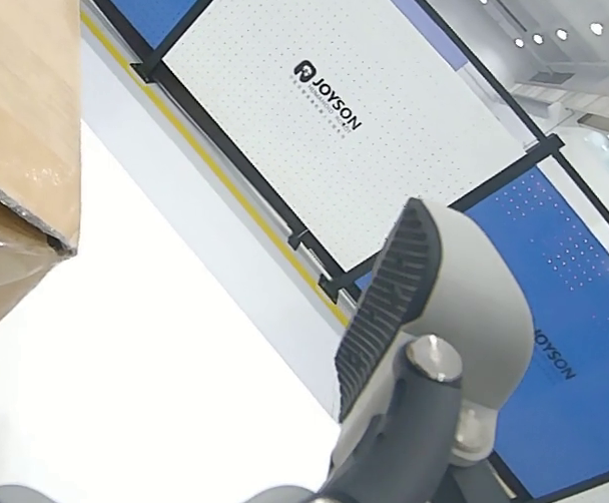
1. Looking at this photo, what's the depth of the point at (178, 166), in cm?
207.9 cm
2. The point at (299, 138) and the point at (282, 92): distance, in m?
0.245 m
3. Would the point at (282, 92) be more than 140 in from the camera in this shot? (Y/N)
N
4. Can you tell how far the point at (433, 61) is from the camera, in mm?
2260 mm
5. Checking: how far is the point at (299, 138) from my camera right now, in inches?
97.0 in
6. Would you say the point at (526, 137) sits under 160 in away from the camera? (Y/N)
Y
